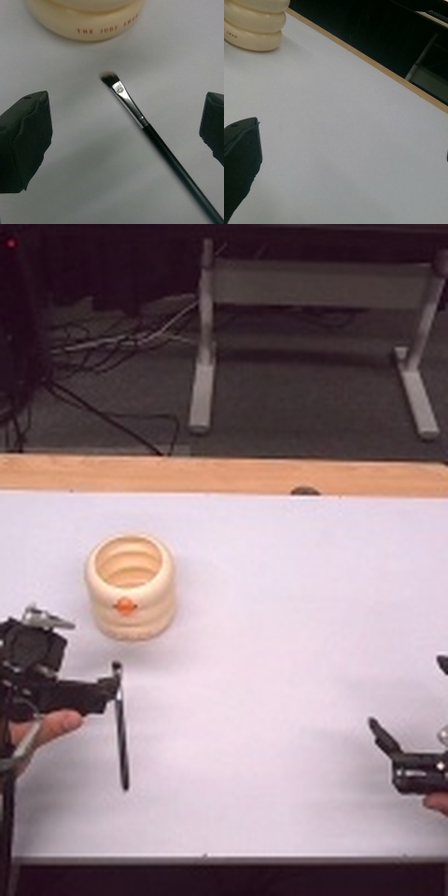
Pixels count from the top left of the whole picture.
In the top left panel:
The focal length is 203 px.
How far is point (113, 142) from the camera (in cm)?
15.1
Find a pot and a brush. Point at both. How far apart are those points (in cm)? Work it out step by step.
Pot: pixel (85, 18), depth ≈ 14.1 cm
Brush: pixel (153, 135), depth ≈ 15.7 cm
Gap in the image plane ≈ 9.8 cm
Depth gap = 15.7 − 14.1 = 1.6 cm
Straight-line distance = √(gap in the image plane² + depth gap²) = √(9.8² + 1.6²) = 9.9 cm
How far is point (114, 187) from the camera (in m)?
0.142
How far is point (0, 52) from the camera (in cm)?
15.5
